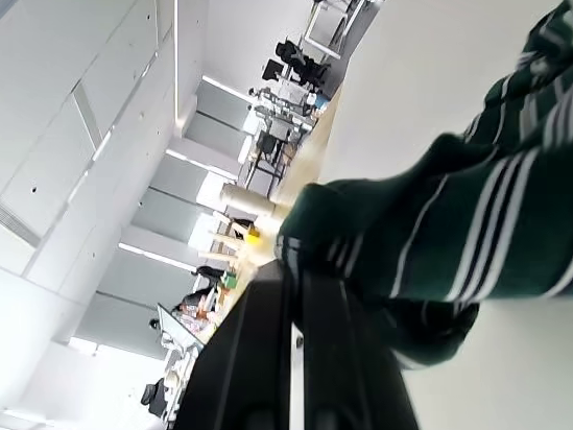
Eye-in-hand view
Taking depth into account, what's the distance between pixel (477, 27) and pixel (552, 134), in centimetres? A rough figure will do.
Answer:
28
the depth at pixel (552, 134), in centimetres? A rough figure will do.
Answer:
10
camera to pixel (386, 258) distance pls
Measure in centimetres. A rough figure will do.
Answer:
10
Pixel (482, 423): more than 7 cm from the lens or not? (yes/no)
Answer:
yes
